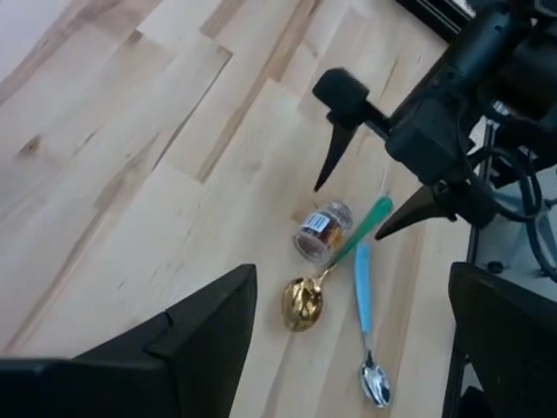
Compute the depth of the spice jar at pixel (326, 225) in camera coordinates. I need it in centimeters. 34.7 centimeters
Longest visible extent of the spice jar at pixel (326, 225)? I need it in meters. 0.065 meters
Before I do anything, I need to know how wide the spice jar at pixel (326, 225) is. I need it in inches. 1.5 inches
